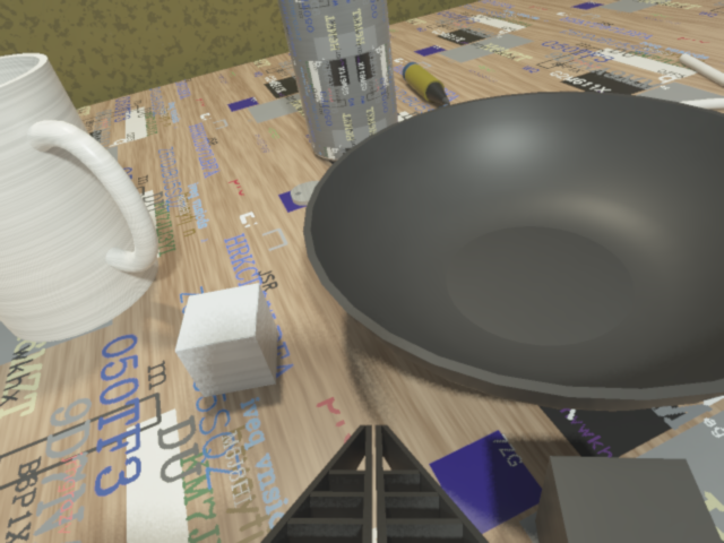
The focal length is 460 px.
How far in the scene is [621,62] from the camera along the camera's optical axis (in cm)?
39.3

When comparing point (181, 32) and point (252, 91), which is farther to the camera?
point (181, 32)

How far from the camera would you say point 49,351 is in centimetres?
22.4

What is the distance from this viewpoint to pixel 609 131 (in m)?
0.233

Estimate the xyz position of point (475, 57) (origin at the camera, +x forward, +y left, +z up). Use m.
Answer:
(0.458, -0.112, 0.212)

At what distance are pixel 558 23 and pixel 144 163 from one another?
17.62 inches

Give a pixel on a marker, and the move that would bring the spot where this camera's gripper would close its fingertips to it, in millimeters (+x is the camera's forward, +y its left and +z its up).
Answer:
[424, 83], offset (254, -48, 200)

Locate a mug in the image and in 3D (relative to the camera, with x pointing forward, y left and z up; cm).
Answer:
(63, 214), at (20.2, 13.0, 2.5)

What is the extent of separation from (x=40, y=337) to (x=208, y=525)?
0.142 metres

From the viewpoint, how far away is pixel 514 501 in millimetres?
142

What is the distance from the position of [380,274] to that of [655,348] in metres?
0.108

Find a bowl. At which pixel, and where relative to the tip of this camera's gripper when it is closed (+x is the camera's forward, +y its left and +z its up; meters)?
[537, 247], offset (0.098, -0.081, 0.057)

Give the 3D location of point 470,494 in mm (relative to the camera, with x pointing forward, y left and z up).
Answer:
(145, -34, -70)

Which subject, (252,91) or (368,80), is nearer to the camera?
(368,80)

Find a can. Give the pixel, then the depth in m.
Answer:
[341,69], 0.282 m

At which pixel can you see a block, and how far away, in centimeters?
(229, 341), 17.0 centimeters

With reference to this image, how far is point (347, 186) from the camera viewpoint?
22.0 cm

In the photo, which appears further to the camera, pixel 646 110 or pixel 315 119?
pixel 315 119

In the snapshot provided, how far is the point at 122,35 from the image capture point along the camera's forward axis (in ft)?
1.706

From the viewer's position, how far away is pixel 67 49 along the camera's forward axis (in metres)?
0.508

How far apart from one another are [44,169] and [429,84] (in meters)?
0.283

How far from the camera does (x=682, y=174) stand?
21.0 centimetres
